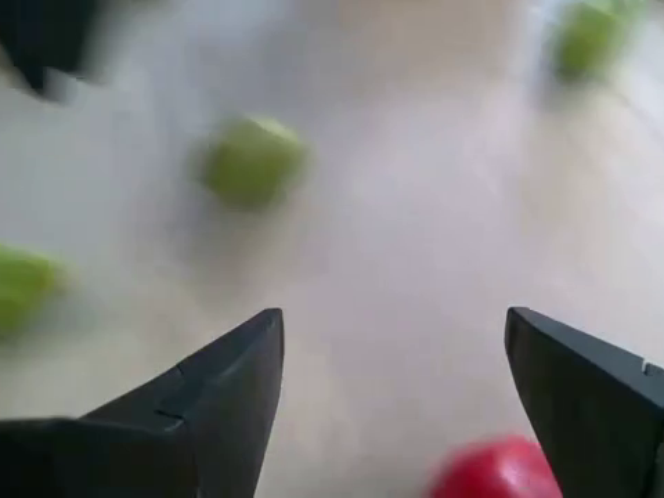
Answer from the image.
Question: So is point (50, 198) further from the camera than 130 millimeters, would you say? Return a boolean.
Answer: True

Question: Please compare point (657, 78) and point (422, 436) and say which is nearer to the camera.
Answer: Point (422, 436) is closer to the camera.

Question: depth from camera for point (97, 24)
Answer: The camera is 161 millimeters from point (97, 24).

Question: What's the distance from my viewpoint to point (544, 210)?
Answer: Its depth is about 254 millimeters.

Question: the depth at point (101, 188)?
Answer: Looks like 281 millimeters.

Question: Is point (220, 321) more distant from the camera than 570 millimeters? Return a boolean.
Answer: False

